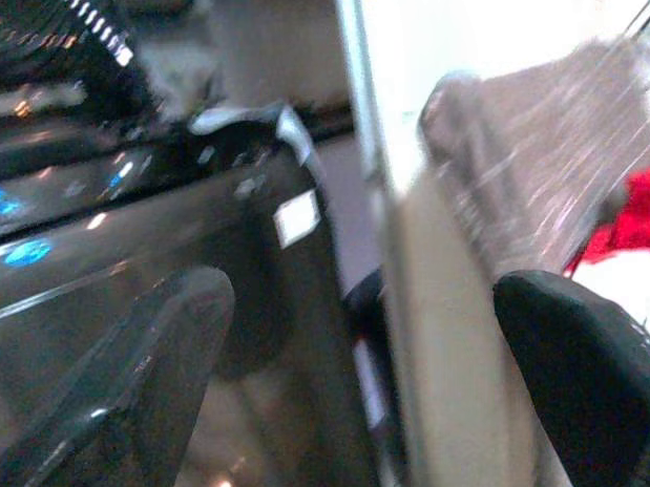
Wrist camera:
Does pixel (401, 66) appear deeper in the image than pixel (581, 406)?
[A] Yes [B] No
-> [A] Yes
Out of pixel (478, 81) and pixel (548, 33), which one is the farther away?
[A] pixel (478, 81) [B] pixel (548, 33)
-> [B] pixel (548, 33)
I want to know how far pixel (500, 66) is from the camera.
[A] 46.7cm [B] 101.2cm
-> [A] 46.7cm
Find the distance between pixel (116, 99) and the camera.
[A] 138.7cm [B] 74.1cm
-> [B] 74.1cm
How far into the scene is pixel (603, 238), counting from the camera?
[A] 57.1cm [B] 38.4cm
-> [B] 38.4cm
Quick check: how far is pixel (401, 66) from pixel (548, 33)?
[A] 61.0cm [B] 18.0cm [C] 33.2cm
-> [B] 18.0cm
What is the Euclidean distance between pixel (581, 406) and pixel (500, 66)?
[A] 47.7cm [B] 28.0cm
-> [A] 47.7cm
